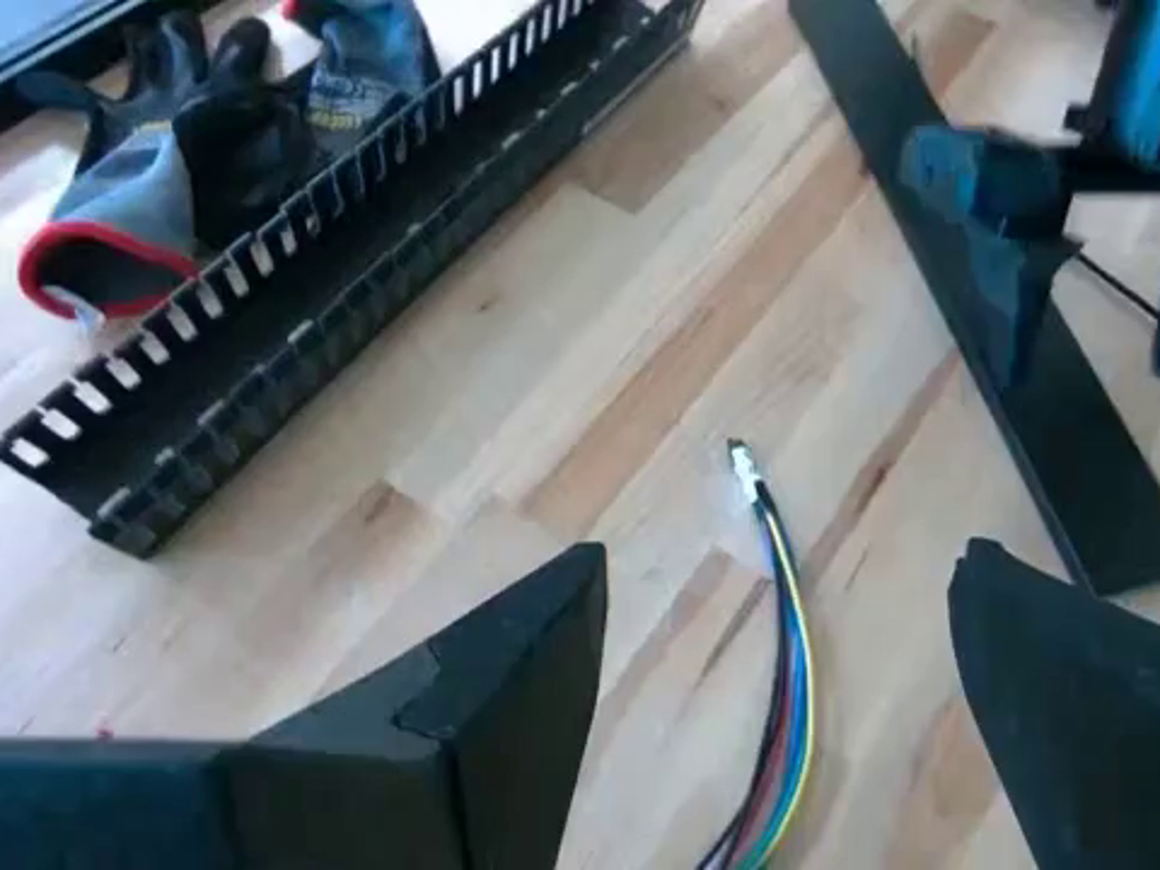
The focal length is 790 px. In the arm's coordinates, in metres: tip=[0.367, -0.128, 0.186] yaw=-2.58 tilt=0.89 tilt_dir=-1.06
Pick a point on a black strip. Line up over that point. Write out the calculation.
Black strip: pixel (1110, 518)
Going straight down, the gripper lands at: (698, 779)
Offset right in the image ≈ 0.174 m
Offset up in the image ≈ 0.101 m
Image right, in the arm's axes = (cos(yaw), sin(yaw)) = (cos(-2.58), sin(-2.58)) = (-0.846, -0.533)
Image up, in the arm's axes = (-sin(yaw), cos(yaw)) = (0.533, -0.846)
Move = offset right × image right + offset up × image up = 0.174 × (-0.846, -0.533) + 0.101 × (0.533, -0.846) = (-0.093, -0.178) m
New position = tip + move = (0.367, -0.128) + (-0.093, -0.178) = (0.274, -0.306) m
Length of the move = √((-0.093)² + (-0.178)²) = 0.201 m
Lined up already (within 0.02 m)? 0.201 ≥ 0.02, so no
